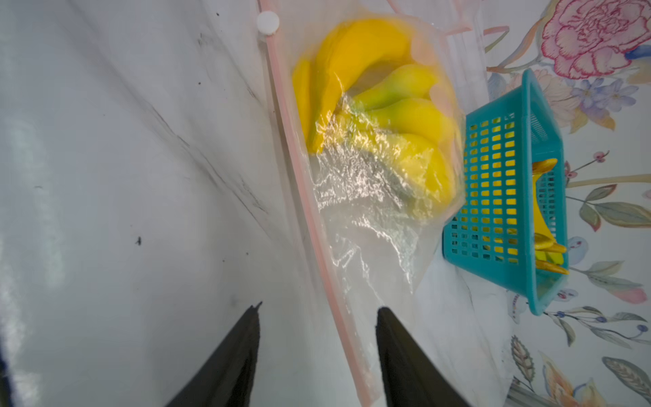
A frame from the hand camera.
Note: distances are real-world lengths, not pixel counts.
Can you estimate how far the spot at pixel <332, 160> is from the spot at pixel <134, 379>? 159 millimeters.
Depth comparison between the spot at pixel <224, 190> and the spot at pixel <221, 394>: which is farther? The spot at pixel <224, 190>.
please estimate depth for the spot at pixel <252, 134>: 161 millimeters.
